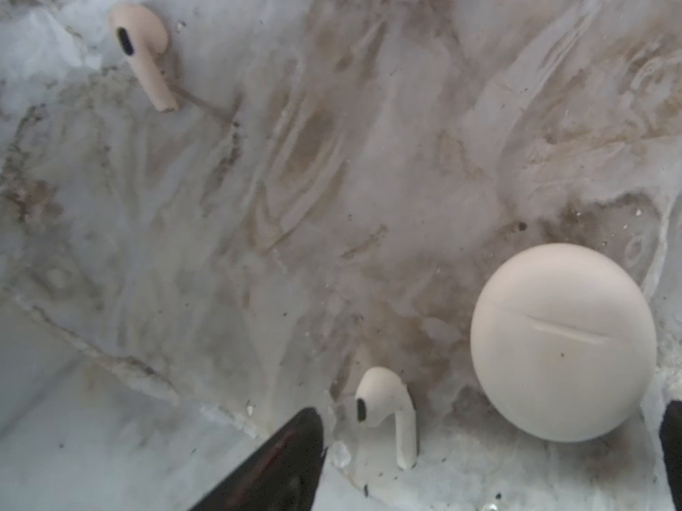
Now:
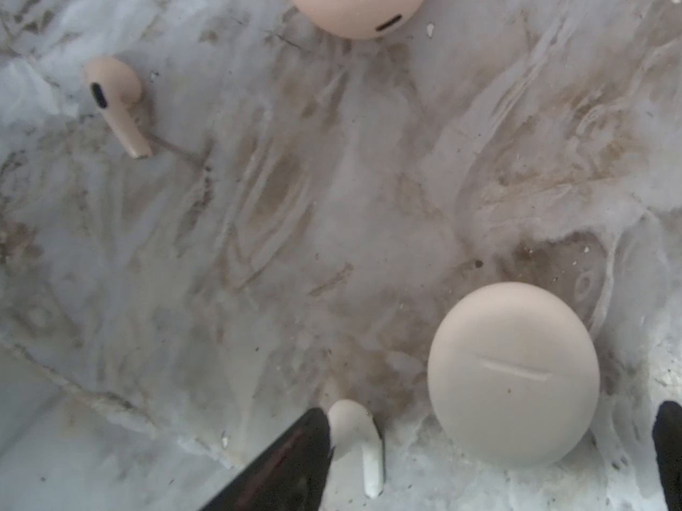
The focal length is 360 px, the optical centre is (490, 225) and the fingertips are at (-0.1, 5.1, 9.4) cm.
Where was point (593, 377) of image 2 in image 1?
[651, 343]
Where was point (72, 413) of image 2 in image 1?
[91, 378]
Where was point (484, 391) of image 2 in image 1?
[535, 355]
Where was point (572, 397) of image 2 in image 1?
[629, 363]
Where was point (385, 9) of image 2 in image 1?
out of view
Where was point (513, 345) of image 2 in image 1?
[566, 307]
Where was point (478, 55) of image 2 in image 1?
[527, 4]
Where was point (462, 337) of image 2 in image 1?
[511, 298]
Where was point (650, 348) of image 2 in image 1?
out of view
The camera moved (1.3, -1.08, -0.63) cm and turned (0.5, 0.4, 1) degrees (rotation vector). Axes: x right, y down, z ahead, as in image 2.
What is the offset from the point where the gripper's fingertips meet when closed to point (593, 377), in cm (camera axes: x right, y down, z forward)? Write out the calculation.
In image 1: (651, 343)
Lens distortion: small
Without the rotation = (651, 343) rotated by (-0.5, -0.4, -1) degrees = (651, 343)
Shift in x = 651 - 593 = 58 px
Pixels from centre = 651 - 490 = 161 px
Depth = (focal length × move right - pixels from centre × move ahead) / shift = (360 × 1.3 - 161 × (-0.63)) / 58 = (468 - (-101.43)) / 58 = 569.43 / 58 = 9.8 cm
Right of the camera ≈ 2.8 cm
Down from the camera ≈ 3.9 cm
Offset = (right, down, depth) - fingertips = (2.8, 3.9, 9.8) - (-0.1, 5.1, 9.4) = (2.9, -1.2, 0.4) cm
Would closing now pinch that exact spot? maybe
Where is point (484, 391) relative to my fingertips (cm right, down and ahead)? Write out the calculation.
In image 1: (535, 355)
Lens distortion: small
Without the rotation = (535, 355) rotated by (-0.5, -0.4, -1) degrees = (535, 358)
Shift in x = 535 - 484 = 51 px
Pixels from centre = 535 - 490 = 45 px
Depth = (focal length × move right - pixels from centre × move ahead) / shift = (360 × 1.3 - 45 × (-0.63)) / 51 = (468 - (-28.35)) / 51 = 496.35 / 51 = 9.7 cm
Right of the camera ≈ -0.2 cm
Down from the camera ≈ 4.2 cm
Offset = (right, down, depth) - fingertips = (-0.2, 4.2, 9.7) - (-0.1, 5.1, 9.4) = (-0.1, -0.9, 0.3) cm
Would closing now pinch that exact spot? maybe
